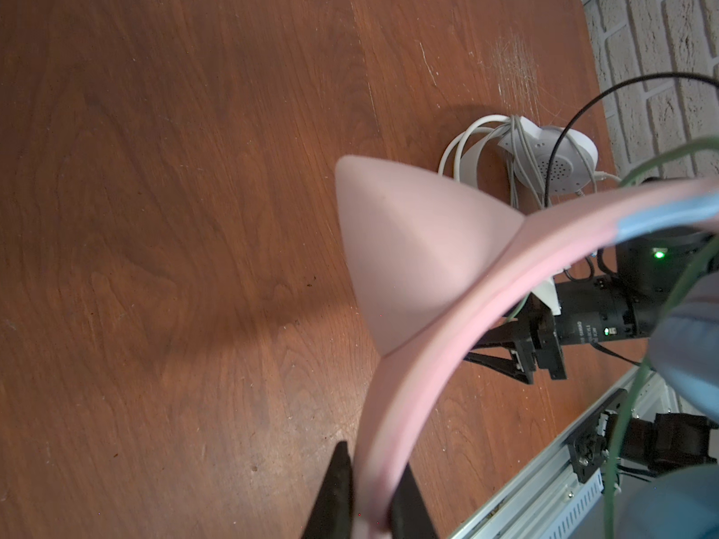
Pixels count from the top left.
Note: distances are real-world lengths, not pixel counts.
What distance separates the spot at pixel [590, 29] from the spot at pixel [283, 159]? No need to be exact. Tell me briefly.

roughly 80 centimeters

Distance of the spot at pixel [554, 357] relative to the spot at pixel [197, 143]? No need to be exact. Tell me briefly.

Around 35 centimeters, point to point.

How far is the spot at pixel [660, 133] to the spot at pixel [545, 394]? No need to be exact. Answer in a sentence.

I get 57 centimeters.

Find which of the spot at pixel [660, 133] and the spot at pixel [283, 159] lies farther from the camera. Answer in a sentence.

The spot at pixel [660, 133] is deeper.

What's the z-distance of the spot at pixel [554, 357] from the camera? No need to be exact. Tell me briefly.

Looks like 26 centimeters.

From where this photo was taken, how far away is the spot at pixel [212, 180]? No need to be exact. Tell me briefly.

26 centimeters from the camera.

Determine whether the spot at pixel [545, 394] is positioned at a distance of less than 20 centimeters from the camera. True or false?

False

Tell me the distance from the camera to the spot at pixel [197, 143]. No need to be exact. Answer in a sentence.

I'd estimate 26 centimeters.

